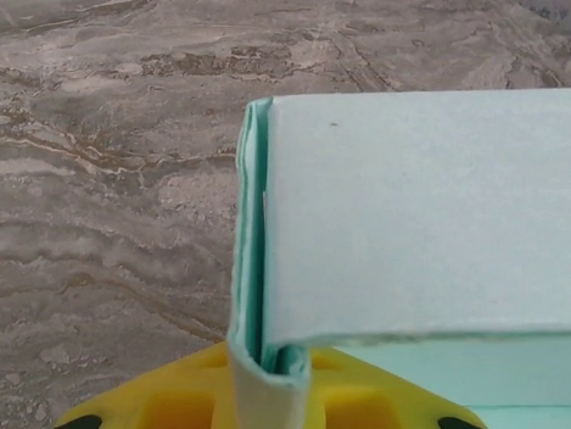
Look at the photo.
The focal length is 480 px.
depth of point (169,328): 0.200 m
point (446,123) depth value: 0.059 m
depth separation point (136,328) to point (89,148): 0.058 m
